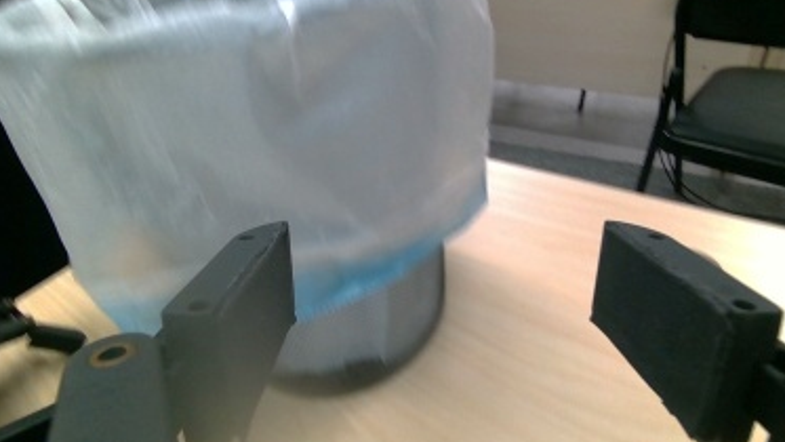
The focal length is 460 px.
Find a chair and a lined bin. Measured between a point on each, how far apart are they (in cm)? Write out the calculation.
Chair: at (767, 95), depth ≈ 103.7 cm
Lined bin: at (274, 148), depth ≈ 18.5 cm
Gap in the image plane ≈ 91.9 cm
Depth gap = 103.7 - 18.5 = 85.2 cm
Distance = √(gap in the image plane² + depth gap²) = √(91.9² + 85.2²) = 125.3 cm
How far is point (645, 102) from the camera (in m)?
1.942
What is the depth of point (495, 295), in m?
0.393
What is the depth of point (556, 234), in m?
0.441
